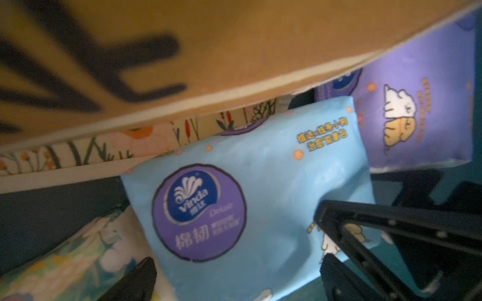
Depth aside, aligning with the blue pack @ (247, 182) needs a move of 0.005 meters to the right and 0.032 meters up.
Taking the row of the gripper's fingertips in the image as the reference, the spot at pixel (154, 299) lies below it.
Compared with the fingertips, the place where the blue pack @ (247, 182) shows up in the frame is higher.
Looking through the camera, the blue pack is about 0.095 meters away.
